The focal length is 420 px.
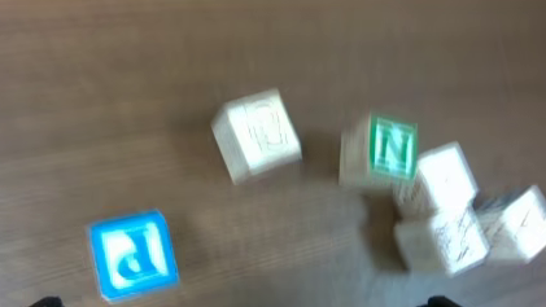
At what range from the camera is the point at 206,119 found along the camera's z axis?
0.23 metres

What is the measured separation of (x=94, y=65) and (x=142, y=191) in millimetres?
72

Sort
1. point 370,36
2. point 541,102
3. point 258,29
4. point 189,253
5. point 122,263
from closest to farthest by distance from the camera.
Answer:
point 122,263, point 189,253, point 258,29, point 370,36, point 541,102

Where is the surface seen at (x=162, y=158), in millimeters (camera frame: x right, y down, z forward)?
(-58, 3, 217)

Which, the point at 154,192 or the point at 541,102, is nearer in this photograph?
the point at 154,192

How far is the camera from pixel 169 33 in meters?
0.24

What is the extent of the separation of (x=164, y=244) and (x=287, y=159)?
0.09 meters

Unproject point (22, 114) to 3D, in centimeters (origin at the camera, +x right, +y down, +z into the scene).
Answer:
(-12.2, -1.9, 19.8)

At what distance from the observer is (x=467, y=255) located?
22.9cm

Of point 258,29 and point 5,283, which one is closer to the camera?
point 5,283

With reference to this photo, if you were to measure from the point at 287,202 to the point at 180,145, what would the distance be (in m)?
0.07

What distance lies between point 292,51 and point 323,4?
46mm

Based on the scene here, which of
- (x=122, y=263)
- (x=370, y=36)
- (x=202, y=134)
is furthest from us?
(x=370, y=36)

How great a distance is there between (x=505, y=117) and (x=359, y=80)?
0.12 meters

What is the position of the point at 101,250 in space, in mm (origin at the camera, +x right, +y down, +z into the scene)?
(-70, 39, 165)

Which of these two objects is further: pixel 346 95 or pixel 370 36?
pixel 370 36

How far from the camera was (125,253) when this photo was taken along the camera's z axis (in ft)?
0.55

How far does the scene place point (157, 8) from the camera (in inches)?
9.50

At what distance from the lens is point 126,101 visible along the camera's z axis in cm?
21.9

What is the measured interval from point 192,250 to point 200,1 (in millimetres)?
146

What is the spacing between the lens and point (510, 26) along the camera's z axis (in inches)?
13.80

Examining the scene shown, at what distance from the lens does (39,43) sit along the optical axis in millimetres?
211

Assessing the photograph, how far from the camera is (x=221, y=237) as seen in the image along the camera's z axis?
0.708 ft
